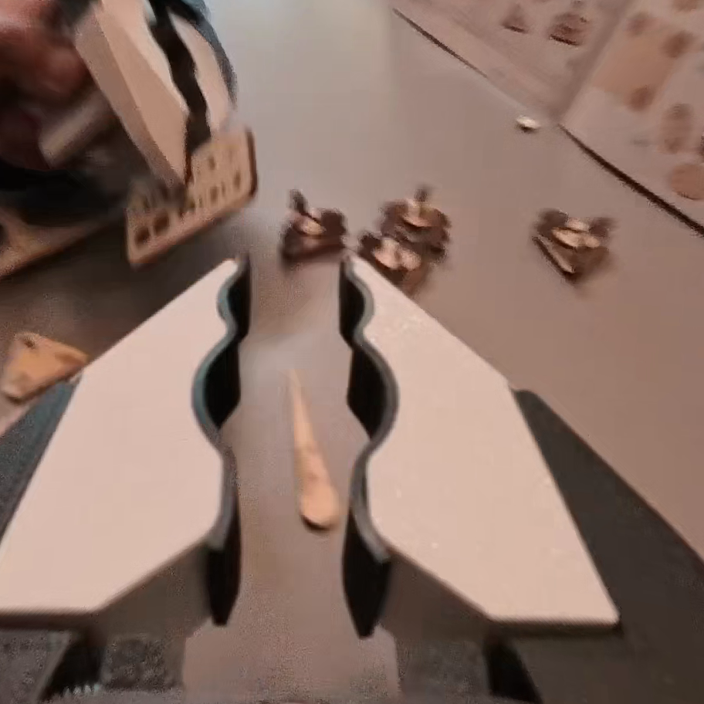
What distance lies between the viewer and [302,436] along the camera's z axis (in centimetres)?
21.2

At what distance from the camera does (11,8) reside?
0.748 feet

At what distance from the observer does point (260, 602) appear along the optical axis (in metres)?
0.180

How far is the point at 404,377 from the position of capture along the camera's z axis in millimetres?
98

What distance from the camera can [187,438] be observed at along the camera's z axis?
83 millimetres

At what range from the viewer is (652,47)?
0.297m

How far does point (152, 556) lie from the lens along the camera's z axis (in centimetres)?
6.8

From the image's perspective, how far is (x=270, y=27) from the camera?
1.339 feet
